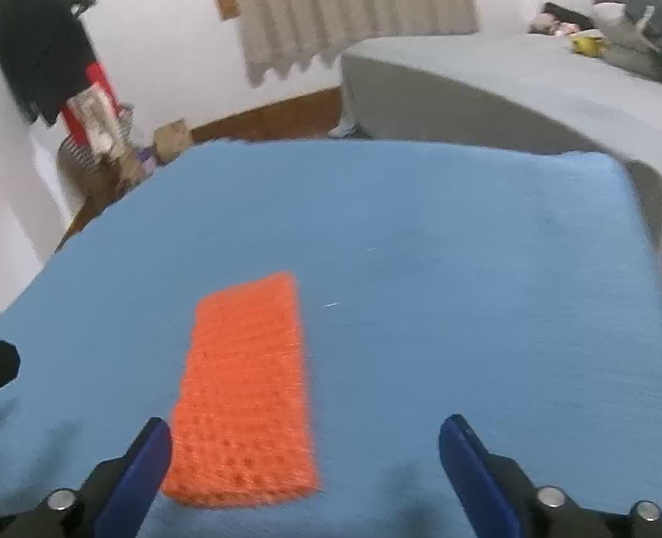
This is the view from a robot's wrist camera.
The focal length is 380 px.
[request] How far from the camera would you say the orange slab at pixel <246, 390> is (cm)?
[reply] 16.5cm.
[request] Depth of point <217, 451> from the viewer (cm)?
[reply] 14.0cm.
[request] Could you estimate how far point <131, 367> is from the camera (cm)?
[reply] 21.0cm.
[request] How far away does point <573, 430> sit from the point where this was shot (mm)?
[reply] 131mm.
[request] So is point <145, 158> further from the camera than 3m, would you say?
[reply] No.
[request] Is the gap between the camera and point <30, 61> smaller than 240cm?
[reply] Yes.
